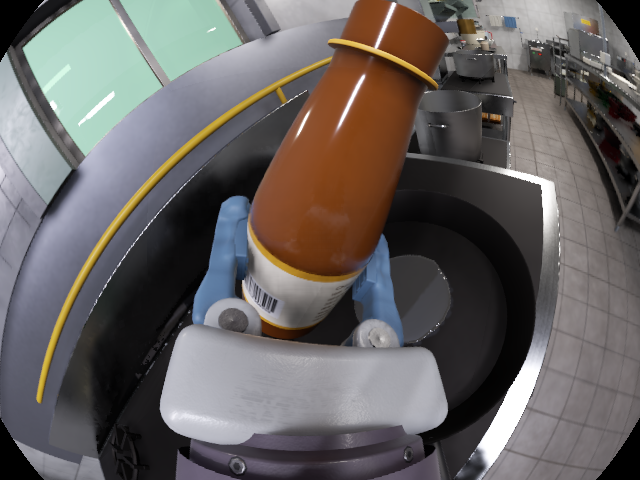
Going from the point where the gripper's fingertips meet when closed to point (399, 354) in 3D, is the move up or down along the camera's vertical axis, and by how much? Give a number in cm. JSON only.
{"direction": "down", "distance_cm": 3.7}

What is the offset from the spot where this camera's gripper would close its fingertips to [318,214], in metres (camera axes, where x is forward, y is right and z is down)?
(-0.056, 0.007, -0.002)

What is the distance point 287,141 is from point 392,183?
0.037 m

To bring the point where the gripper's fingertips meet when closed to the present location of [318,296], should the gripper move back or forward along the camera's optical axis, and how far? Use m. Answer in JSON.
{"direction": "back", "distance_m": 0.031}

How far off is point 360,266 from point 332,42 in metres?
0.080

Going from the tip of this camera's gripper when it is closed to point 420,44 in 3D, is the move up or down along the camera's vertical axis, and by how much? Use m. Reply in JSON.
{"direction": "up", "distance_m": 0.045}

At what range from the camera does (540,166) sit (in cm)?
109.1

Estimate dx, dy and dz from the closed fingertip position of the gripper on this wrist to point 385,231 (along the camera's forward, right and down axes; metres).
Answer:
(0.195, 0.105, -0.007)

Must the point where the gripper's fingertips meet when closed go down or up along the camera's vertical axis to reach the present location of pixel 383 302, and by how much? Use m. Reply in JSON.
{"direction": "down", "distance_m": 0.033}

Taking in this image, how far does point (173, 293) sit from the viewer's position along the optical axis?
426 millimetres

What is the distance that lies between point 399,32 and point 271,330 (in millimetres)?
146

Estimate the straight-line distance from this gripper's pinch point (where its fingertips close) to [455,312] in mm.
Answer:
199

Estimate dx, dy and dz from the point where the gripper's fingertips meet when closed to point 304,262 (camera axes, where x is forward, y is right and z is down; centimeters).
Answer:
(-4.7, 0.3, 1.4)

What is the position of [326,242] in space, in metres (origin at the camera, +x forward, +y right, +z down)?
(0.072, 0.002, 0.001)

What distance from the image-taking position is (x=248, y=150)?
47.5 cm

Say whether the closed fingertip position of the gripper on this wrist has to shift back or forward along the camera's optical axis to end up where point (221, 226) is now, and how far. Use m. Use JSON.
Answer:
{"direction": "back", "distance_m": 0.031}

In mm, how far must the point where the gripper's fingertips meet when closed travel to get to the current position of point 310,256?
50

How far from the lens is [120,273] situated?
32.2 centimetres

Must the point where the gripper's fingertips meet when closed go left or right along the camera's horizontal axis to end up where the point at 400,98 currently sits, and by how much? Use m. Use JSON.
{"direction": "right", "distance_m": 0.030}

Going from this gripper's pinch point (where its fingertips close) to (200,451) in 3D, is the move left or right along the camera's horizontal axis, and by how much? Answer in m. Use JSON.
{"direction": "left", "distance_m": 0.016}
